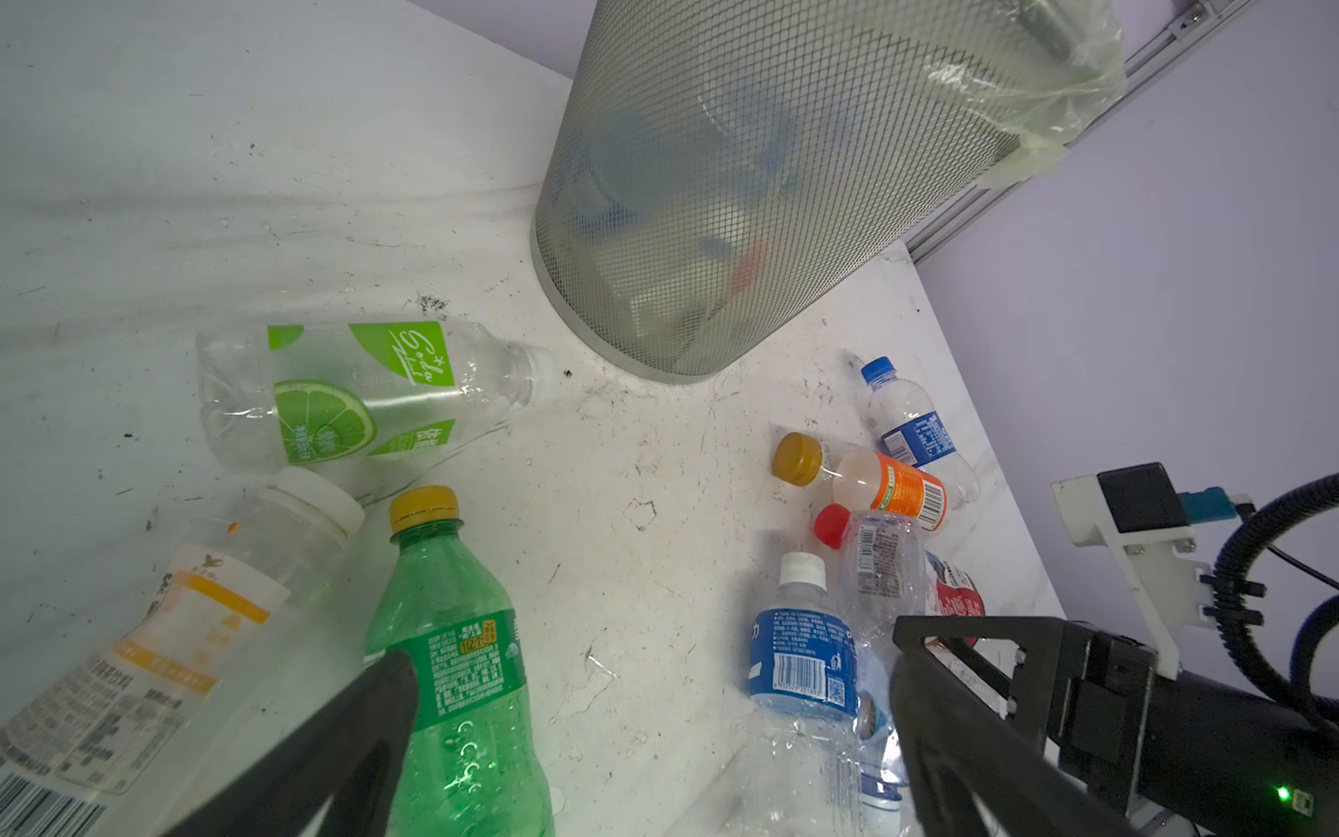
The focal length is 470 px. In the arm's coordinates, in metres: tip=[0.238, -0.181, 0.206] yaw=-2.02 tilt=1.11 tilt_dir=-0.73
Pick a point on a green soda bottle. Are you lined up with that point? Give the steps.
Green soda bottle: at (471, 777)
Where the gripper would land if lowered vertically: (494, 709)
Error right in the image ≈ -0.004 m
Error up in the image ≈ -0.021 m
Image right, in the arm's axes = (cos(yaw), sin(yaw)) = (cos(-2.02), sin(-2.02)) = (-0.434, -0.901)
Image up, in the arm's axes = (-sin(yaw), cos(yaw)) = (0.901, -0.434)
Move = error right · image right + error up · image up = -0.004 · (-0.434, -0.901) + (-0.021) · (0.901, -0.434) = (-0.017, 0.013) m
New position = tip + move = (0.238, -0.181) + (-0.017, 0.013) = (0.221, -0.168) m
Distance to move = √((-0.017)² + 0.013²) = 0.021 m
Lined up (within 0.02 m)? 0.021 ≥ 0.02, so no
